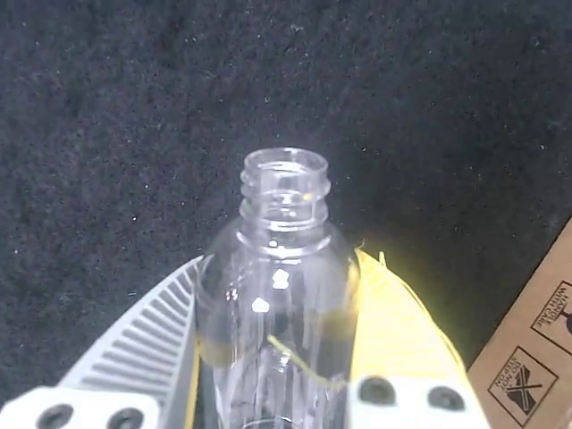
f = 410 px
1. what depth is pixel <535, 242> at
The estimated depth of pixel <535, 242> from the camera is 6.7 inches.
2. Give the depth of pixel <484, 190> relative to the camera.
The camera sees pixel <484, 190> at a depth of 6.5 inches.
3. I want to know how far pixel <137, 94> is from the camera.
Measured from the camera, pixel <137, 94> is 5.8 inches away.
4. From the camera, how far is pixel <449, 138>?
Measured from the camera, pixel <449, 138> is 6.3 inches away.
